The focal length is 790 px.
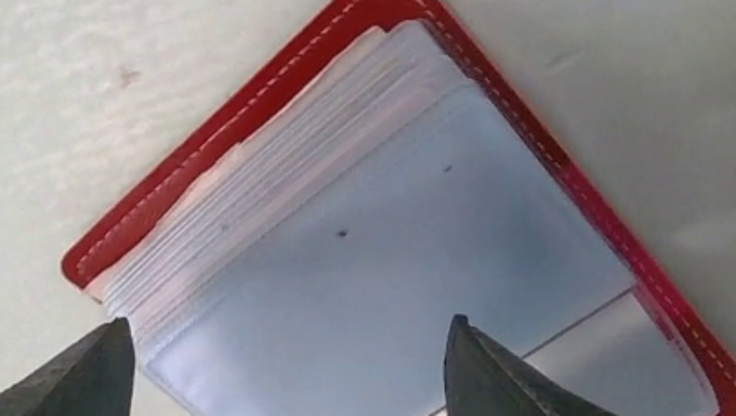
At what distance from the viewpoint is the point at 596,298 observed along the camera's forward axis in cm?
16.8

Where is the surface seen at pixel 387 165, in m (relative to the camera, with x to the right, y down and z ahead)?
(0.003, -0.008, 0.154)

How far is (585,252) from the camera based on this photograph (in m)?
0.163

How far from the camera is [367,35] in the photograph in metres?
0.156

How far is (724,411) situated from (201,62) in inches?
5.54

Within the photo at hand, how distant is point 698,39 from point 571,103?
2.6 centimetres

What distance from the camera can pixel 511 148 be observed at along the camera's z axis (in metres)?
0.153

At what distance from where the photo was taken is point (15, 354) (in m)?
0.197

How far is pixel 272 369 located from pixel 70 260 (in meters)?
0.054

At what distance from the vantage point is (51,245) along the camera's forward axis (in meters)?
0.186

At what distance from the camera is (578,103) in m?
0.168

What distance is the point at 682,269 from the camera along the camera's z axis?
0.179 metres

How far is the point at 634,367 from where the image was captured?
165 millimetres

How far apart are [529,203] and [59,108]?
0.105 m

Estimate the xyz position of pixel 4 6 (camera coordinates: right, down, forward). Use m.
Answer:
(-0.079, -0.044, 0.166)

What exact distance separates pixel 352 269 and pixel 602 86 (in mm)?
63

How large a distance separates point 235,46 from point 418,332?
0.238 feet

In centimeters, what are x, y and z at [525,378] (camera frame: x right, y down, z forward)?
(2.2, 2.5, 11.4)
